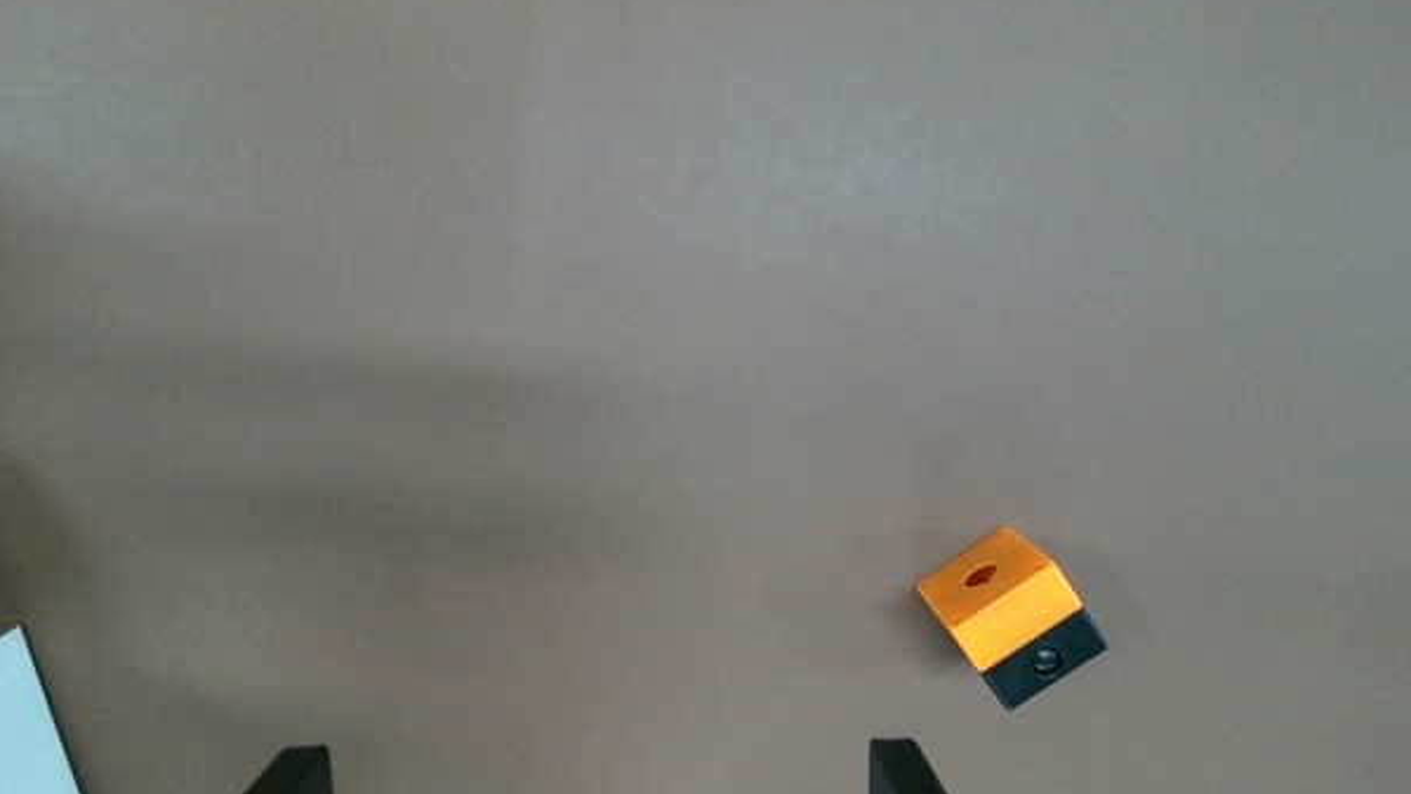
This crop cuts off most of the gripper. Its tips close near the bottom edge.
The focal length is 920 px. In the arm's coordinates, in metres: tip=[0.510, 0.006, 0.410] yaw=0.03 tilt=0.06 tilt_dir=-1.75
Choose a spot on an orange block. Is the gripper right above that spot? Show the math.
Orange block: pixel (1002, 592)
Where the gripper would land: (646, 408)
Gap right in the image ≈ 0.206 m
Gap up in the image ≈ -0.100 m
Image right, in the arm's axes = (cos(yaw), sin(yaw)) = (cos(0.03), sin(0.03)) = (1.000, 0.030)
Image up, in the arm's axes = (-sin(yaw), cos(yaw)) = (-0.030, 1.000)
Move = gap right × image right + gap up × image up = 0.206 × (1.000, 0.030) + (-0.100) × (-0.030, 1.000) = (0.209, -0.094) m
New position = tip + move = (0.510, 0.006) + (0.209, -0.094) = (0.719, -0.088) m
Length of the move = √(0.209² + (-0.094)²) = 0.229 m
Lined up (within 0.02 m)? 0.229 ≥ 0.02, so no
